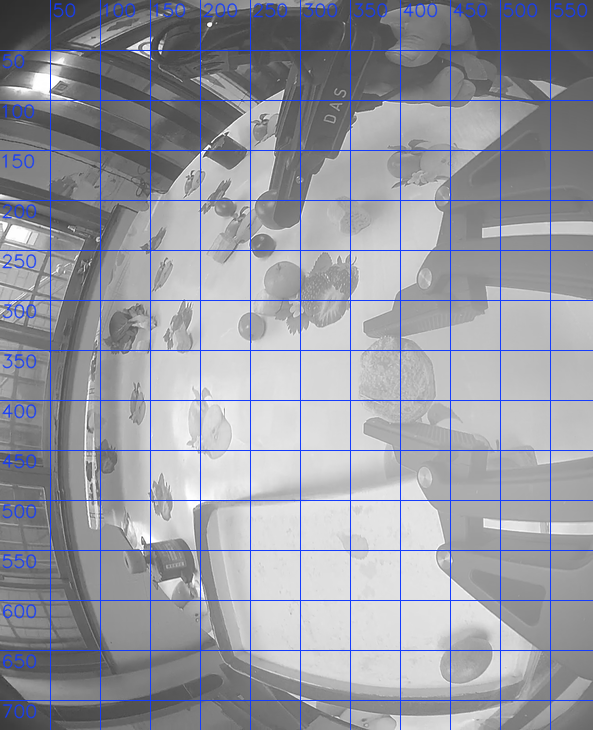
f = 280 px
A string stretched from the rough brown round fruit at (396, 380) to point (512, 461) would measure 0.087 m.
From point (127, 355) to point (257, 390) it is 0.435 m.
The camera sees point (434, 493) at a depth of 0.074 m.
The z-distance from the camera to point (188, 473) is 0.327 m.
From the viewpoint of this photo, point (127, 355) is 0.536 m away.
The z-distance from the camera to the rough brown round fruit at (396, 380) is 0.101 m.
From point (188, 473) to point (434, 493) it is 0.325 m.
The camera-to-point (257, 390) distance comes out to 0.268 m.
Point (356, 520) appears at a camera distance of 0.182 m.
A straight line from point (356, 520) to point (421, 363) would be 0.136 m long.
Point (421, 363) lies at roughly 0.099 m from the camera.
